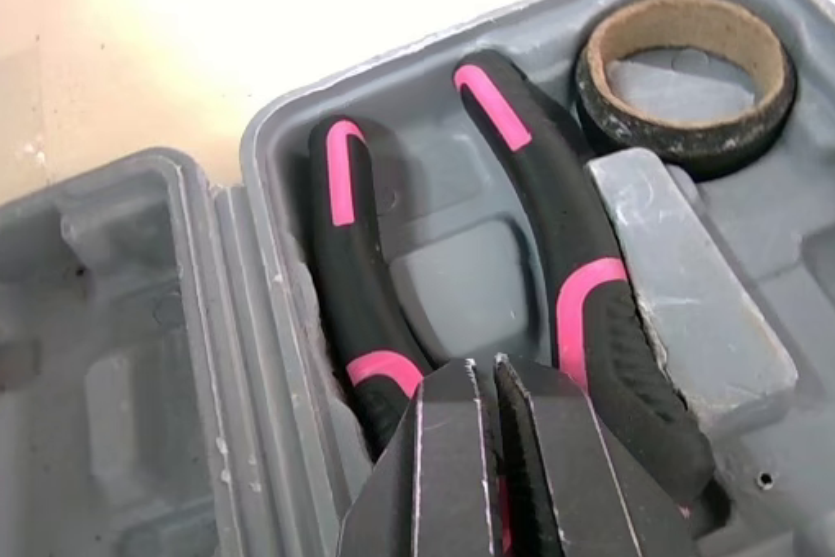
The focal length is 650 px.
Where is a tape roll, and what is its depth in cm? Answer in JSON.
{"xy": [686, 140], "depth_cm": 11.6}
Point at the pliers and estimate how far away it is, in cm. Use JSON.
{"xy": [537, 199], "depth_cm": 11.6}
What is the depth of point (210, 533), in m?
0.107
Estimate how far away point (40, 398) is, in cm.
12.7
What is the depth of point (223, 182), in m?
0.155
